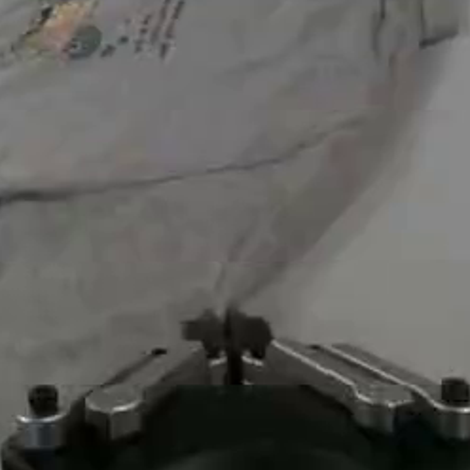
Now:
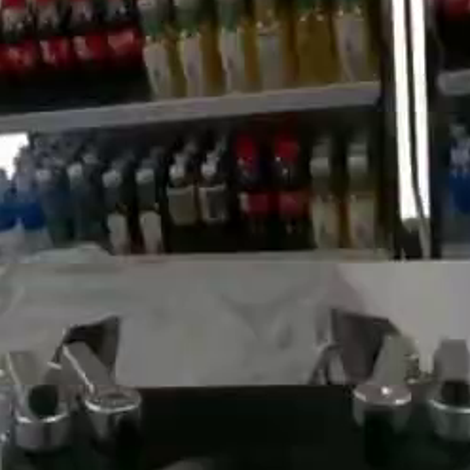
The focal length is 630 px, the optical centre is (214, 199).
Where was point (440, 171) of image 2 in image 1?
out of view
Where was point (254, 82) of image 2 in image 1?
out of view
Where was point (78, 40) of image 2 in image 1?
out of view
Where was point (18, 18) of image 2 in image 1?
out of view
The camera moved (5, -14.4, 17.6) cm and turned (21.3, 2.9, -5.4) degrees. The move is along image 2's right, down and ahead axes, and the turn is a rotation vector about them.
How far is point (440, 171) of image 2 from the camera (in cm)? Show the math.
In image 1: out of view, so can't triangulate
Estimated depth ~ 108.9 cm
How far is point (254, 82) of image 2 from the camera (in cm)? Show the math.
In image 1: out of view, so can't triangulate
Estimated depth ~ 116.7 cm
